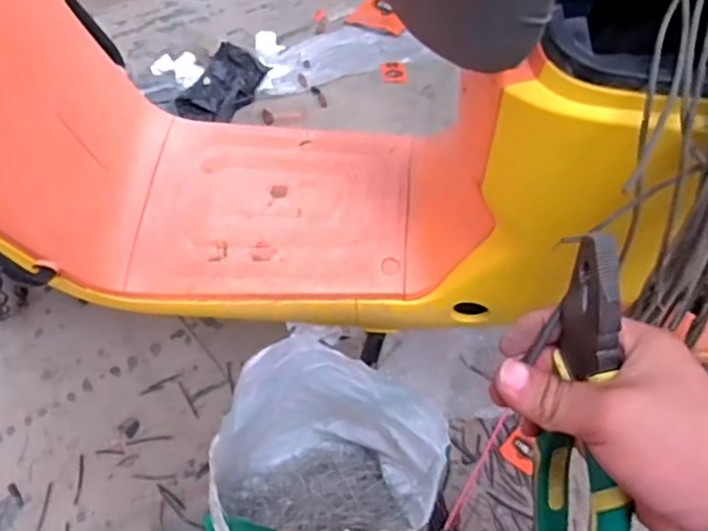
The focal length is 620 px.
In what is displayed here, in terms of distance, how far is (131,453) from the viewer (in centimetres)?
84.8

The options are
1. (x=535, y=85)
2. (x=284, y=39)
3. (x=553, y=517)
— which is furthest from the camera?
(x=284, y=39)

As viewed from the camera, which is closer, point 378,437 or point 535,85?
point 535,85

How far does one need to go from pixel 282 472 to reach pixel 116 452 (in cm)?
24.1

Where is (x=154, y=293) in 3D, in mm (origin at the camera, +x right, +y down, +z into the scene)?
(-240, 33, 727)

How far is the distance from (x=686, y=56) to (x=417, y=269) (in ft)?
1.166

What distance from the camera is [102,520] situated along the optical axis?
0.790 metres

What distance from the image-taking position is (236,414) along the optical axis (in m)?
0.670

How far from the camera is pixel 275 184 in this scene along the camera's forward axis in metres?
0.787

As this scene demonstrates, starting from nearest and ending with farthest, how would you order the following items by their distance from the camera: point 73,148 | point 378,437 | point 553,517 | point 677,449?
point 677,449, point 553,517, point 73,148, point 378,437

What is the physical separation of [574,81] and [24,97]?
515 millimetres

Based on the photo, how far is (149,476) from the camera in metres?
0.828

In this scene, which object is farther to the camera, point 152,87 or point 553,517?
point 152,87

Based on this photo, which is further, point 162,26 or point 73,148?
point 162,26

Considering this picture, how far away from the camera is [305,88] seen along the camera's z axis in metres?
1.384

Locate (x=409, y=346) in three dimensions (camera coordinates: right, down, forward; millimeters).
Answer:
(81, 121, 935)

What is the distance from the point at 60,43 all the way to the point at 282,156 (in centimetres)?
29.4

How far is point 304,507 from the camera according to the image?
2.398ft

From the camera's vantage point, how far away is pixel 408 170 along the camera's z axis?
31.13 inches

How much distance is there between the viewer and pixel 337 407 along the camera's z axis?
0.767 m

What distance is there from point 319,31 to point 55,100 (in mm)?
998

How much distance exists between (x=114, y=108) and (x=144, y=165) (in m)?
0.080

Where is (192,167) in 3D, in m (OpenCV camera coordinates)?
(-0.216, -0.131, 0.816)
